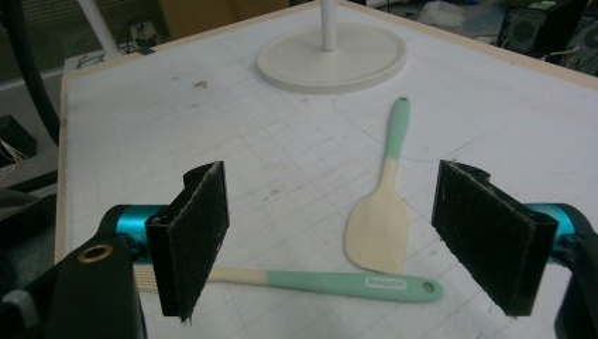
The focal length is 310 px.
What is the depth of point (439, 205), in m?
0.102
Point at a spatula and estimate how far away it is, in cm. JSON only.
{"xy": [378, 219], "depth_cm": 22.2}
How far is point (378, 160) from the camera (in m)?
0.270
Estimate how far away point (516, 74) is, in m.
0.352
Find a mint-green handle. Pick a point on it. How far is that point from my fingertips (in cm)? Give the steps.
Where the fingertips would meet: pixel (323, 191), depth ~ 11.2 cm
Mint-green handle: pixel (364, 286), depth ~ 18.2 cm
Forward = object depth - fingertip depth = 18.2 - 11.2 = 7.0 cm
Right of the fingertips ~ 3.0 cm
Down from the fingertips ~ 6.1 cm
Total distance = sqrt(forward**2 + right**2 + down**2) = sqrt(7.0**2 + 3.0**2 + 6.1**2) = 9.8 cm
